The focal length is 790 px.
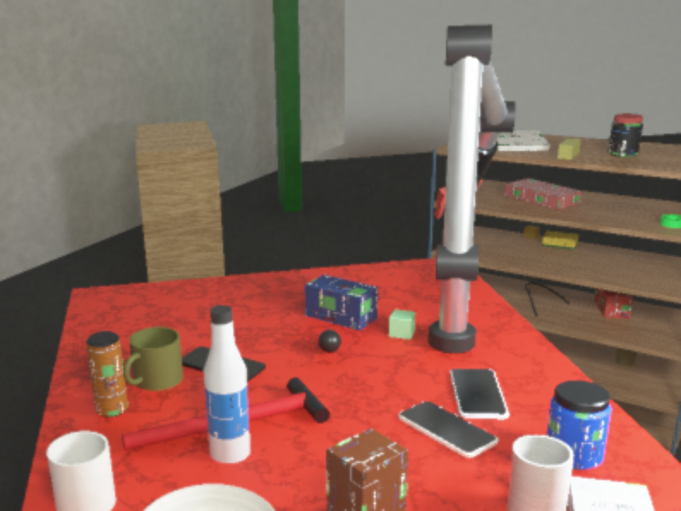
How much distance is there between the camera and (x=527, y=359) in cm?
143.9

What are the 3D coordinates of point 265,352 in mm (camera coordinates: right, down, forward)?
(-140, 181, 1452)

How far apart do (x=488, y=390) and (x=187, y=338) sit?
56.5 cm

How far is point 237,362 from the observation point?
3.562 ft

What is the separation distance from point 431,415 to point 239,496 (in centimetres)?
37.8

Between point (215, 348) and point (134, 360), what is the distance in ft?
0.97

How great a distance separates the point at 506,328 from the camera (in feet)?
5.11

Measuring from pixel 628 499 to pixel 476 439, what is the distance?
224 millimetres

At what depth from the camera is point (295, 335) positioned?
152.1cm

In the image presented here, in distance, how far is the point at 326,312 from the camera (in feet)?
5.15

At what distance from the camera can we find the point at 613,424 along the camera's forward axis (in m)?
1.24

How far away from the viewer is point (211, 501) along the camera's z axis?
98.1cm

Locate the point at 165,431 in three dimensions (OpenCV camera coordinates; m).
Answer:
(-0.263, 0.266, 1.158)

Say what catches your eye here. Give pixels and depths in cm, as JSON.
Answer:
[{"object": "jar", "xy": [580, 420], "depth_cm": 109.9}, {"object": "box", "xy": [611, 508], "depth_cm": 101.0}, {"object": "hammer", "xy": [258, 412], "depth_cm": 122.0}]

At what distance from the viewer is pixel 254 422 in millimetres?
1226
